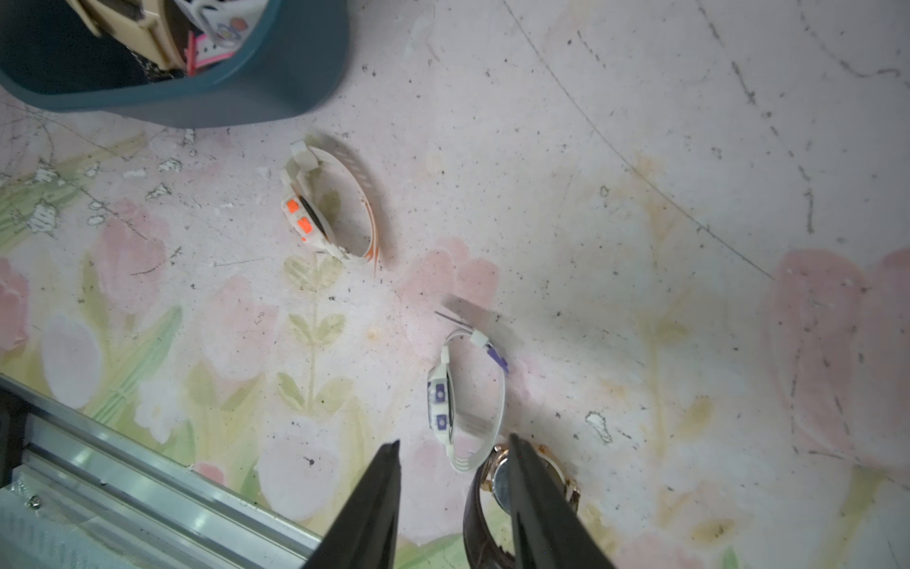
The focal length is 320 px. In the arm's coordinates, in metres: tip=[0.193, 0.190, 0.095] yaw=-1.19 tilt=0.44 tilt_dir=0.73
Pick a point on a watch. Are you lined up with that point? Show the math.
Watch: pixel (441, 394)
Where the gripper would land: (477, 367)
Gap right in the image ≈ -0.014 m
Gap up in the image ≈ -0.004 m
Image right, in the arm's axes = (cos(yaw), sin(yaw)) = (cos(-1.19), sin(-1.19)) = (0.372, -0.928)
Image up, in the arm's axes = (-sin(yaw), cos(yaw)) = (0.928, 0.372)
Move = gap right × image right + gap up × image up = -0.014 × (0.372, -0.928) + (-0.004) × (0.928, 0.372) = (-0.009, 0.012) m
Target = tip + move = (0.193, 0.190) + (-0.009, 0.012) = (0.184, 0.202) m
Distance to move = √((-0.009)² + 0.012²) = 0.015 m
Lined up (within 0.02 m)? 0.015 < 0.02, so yes
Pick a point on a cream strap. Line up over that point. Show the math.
Cream strap: pixel (304, 216)
Where the gripper would land: (477, 367)
Gap right in the image ≈ -0.082 m
Gap up in the image ≈ 0.075 m
Image right, in the arm's axes = (cos(yaw), sin(yaw)) = (cos(-1.19), sin(-1.19)) = (0.372, -0.928)
Image up, in the arm's axes = (-sin(yaw), cos(yaw)) = (0.928, 0.372)
Move = gap right × image right + gap up × image up = -0.082 × (0.372, -0.928) + 0.075 × (0.928, 0.372) = (0.039, 0.104) m
Target = tip + move = (0.193, 0.190) + (0.039, 0.104) = (0.232, 0.294) m
Distance to move = √(0.039² + 0.104²) = 0.111 m
Lined up to begin with (within 0.02 m)? 0.111 ≥ 0.02, so no
